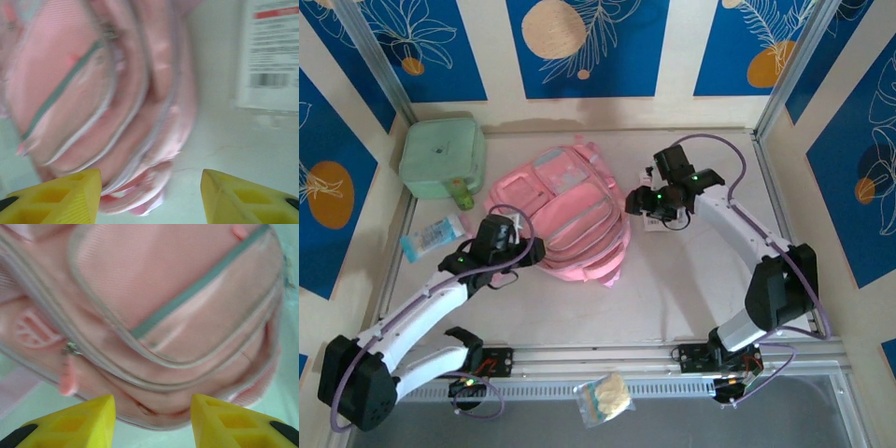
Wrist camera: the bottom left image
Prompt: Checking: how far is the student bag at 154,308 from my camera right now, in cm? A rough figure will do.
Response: 15 centimeters

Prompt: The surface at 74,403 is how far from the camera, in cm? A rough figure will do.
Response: 18 centimeters

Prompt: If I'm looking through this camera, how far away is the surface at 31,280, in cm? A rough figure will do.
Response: 12 centimeters

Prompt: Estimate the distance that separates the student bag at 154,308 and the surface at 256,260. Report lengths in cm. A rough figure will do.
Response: 13 centimeters

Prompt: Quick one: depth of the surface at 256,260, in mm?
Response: 193 millimeters

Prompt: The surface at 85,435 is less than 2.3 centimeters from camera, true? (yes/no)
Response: no

